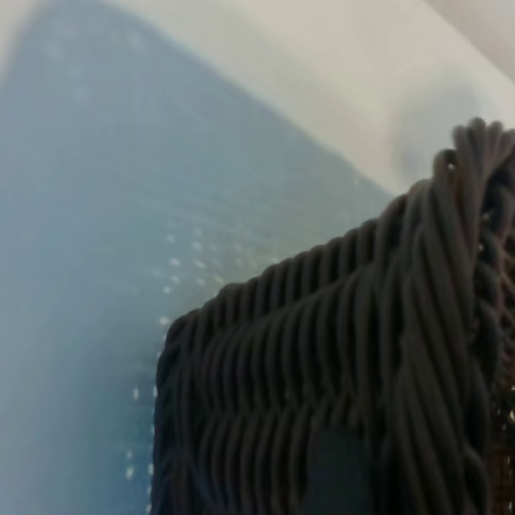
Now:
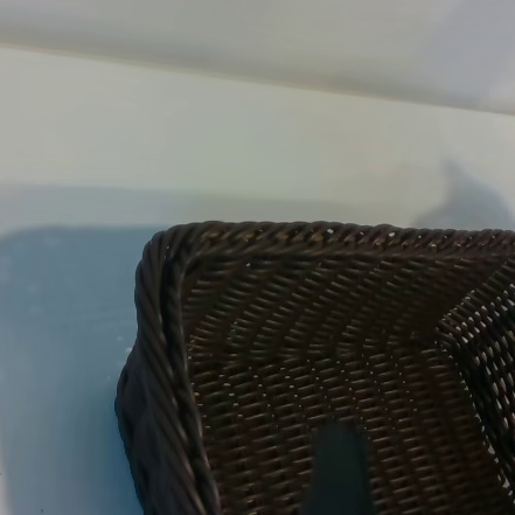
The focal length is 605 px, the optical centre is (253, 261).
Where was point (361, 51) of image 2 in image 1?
out of view
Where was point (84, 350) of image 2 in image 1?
[98, 381]
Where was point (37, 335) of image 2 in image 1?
[28, 333]
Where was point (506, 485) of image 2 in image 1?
out of view
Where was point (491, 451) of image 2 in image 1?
out of view
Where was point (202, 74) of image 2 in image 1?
out of view
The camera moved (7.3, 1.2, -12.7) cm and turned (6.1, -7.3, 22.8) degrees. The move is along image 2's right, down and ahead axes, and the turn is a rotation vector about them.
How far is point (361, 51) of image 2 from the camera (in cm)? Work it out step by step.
In image 1: out of view, so can't triangulate
Depth by eye: about 43.1 cm
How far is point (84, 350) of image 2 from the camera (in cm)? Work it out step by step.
In image 1: (98, 381)
Lens distortion: small
With the camera's turn undone = (98, 381) rotated by (-6.1, 7.3, -22.8) degrees = (244, 482)
Disparity in x = 244 - 84 = 160 px
Pixels from centre = 244 - 253 = -9 px
Depth = (focal length * move right - pixels from centre * move ahead) / disparity = (605 * 7.3 - (-9) * (-12.7)) / 160 = (4416.5 - 114.3) / 160 = 4302.2 / 160 = 26.9 cm
